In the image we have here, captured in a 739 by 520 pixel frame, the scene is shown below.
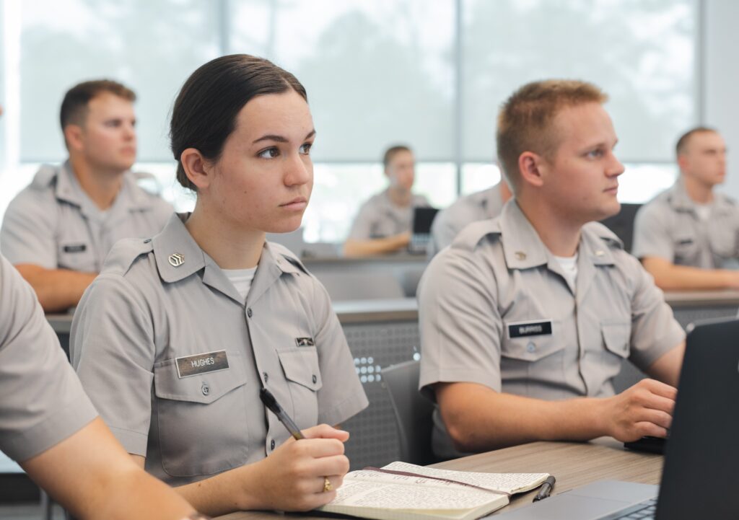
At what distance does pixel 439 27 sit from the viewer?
7.91 m

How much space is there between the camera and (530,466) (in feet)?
4.40

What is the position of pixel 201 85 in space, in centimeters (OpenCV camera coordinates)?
(-29, -30, 147)

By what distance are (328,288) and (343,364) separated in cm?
158

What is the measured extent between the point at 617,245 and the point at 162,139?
45.2 inches

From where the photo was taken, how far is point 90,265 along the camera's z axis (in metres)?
3.30

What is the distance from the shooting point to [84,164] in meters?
3.42

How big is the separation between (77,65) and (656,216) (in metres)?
4.92

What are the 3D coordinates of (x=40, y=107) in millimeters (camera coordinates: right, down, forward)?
(-2735, -1270, 7008)

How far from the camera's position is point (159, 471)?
1413 millimetres

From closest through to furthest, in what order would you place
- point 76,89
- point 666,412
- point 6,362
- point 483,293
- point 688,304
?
point 6,362 < point 666,412 < point 483,293 < point 688,304 < point 76,89

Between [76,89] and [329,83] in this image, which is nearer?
[76,89]

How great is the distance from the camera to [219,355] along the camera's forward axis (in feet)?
4.76

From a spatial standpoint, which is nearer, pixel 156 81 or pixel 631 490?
pixel 631 490

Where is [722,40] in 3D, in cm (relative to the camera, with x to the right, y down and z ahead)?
(347, -216, 831)

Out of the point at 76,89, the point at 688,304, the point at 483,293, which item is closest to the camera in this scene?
the point at 483,293

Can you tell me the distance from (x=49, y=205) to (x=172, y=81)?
4.26m

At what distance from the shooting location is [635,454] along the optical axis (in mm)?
1432

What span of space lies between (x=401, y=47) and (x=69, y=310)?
5.59 m

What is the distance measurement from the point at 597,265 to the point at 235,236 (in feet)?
3.05

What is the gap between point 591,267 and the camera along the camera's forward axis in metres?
2.00

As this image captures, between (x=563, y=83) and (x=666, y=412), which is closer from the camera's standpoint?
(x=666, y=412)

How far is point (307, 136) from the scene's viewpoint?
149cm
